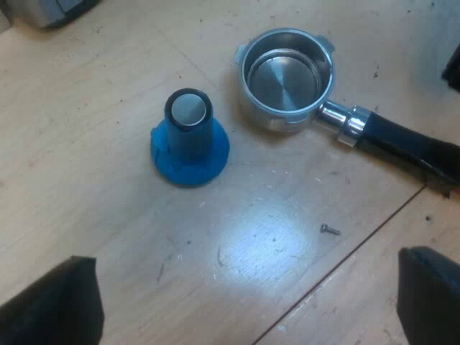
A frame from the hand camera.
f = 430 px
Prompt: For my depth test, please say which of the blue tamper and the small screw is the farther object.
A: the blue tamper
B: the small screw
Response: B

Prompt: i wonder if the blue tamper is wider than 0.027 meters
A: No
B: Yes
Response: B

